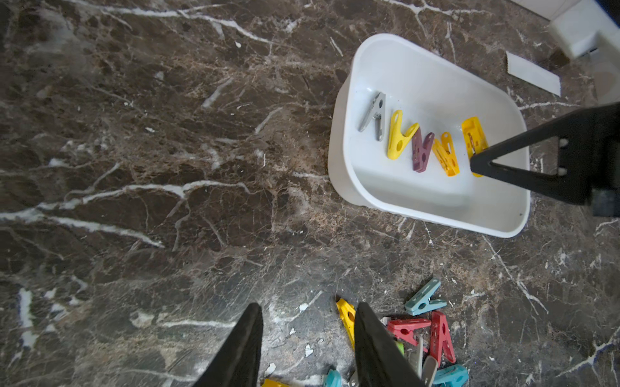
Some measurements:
Relative to the hand, does the yellow clothespin @ (474, 136) fall on the left or right? right
Is the purple pin positioned less than 18 cm from the arm's fingertips? no
How much more must the gripper move forward for its fingers to be level with the yellow clothespin @ (474, 136) in cm? 15.6
in gripper-cam coordinates, is the yellow clothespin @ (474, 136) an up move or a down move? up
